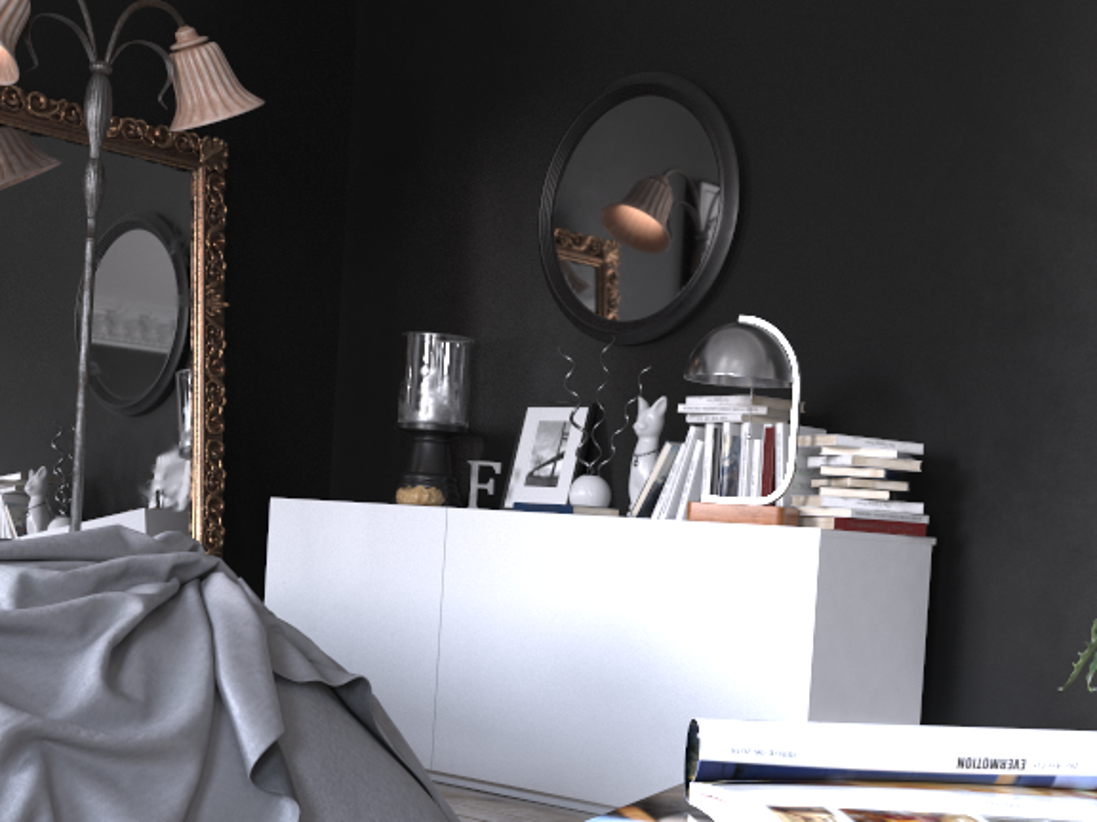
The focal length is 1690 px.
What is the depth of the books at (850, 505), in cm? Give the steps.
Edges: (792, 501), (924, 510)
Real size ≈ 38.1 cm
Size in pixels = √((924 - 792)² + (510 - 501)²) = 132 px
Depth = focal length × real size / size in pixels = 1690 × 38.1 / 132 = 487.8 cm
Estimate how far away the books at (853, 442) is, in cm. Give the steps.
Edges: (798, 438), (924, 450)
Real size ≈ 36.4 cm
Size in pixels = √((924 - 798)² + (450 - 438)²) = 127 px
Depth = focal length × real size / size in pixels = 1690 × 36.4 / 127 = 484.4 cm
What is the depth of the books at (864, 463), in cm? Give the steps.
Edges: (809, 459), (920, 465)
Real size ≈ 32.2 cm
Size in pixels = √((920 - 809)² + (465 - 459)²) = 111 px
Depth = focal length × real size / size in pixels = 1690 × 32.2 / 111 = 490.3 cm
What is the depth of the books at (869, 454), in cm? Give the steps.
Edges: (823, 451), (918, 459)
Real size ≈ 27.8 cm
Size in pixels = √((918 - 823)² + (459 - 451)²) = 95 px
Depth = focal length × real size / size in pixels = 1690 × 27.8 / 95 = 494.5 cm
